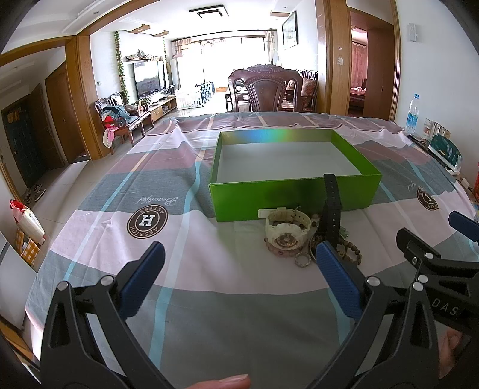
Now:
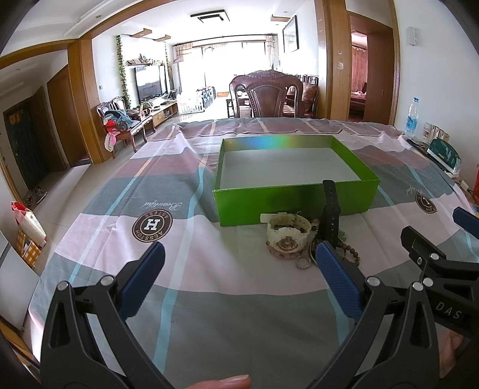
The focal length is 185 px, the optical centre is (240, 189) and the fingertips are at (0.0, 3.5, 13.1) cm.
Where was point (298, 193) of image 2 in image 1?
[298, 187]
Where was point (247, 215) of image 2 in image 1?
[245, 210]
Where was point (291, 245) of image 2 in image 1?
[290, 242]
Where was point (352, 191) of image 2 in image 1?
[353, 186]
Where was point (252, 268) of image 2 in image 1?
[250, 266]
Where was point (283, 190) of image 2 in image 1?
[282, 184]
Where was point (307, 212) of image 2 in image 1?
[307, 207]
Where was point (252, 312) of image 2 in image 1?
[250, 312]
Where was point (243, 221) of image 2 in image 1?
[240, 216]
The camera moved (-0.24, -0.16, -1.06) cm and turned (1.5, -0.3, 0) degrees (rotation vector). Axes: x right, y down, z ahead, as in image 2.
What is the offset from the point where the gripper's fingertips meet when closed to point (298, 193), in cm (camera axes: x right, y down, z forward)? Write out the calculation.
Match in image 1: (298, 187)
Lens distortion: small
Corrected for the turn = (298, 187) rotated by (-1.5, 0.3, 0) degrees = (299, 192)
Disparity in x = 299 - 298 = 1 px, too small to triangulate
Estimated depth ≈ 25.3 cm
Right of the camera ≈ 8.3 cm
Down from the camera ≈ 0.5 cm
From the fingertips = (right, down, depth) - fingertips = (8.3, 0.5, 25.3) - (0.0, 3.5, 13.1) = (8.3, -3.0, 12.2) cm
Between the fingers? no
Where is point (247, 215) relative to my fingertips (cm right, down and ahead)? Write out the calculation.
Match in image 1: (245, 210)
Lens distortion: small
Corrected for the turn = (245, 210) rotated by (-1.5, 0.3, 0) degrees = (246, 215)
Disparity in x = 246 - 247 = -1 px, too small to triangulate
Estimated depth ≈ 27.8 cm
Right of the camera = (x - centre x) * depth / focal length = (247 - 240) * 27.8 / 185 = 1.1 cm
Down from the camera = (y - centre y) * depth / focal length = (215 - 189) * 27.8 / 185 = 3.9 cm
From the fingertips = (right, down, depth) - fingertips = (1.1, 3.9, 27.8) - (0.0, 3.5, 13.1) = (1.1, 0.4, 14.7) cm
Between the fingers? no
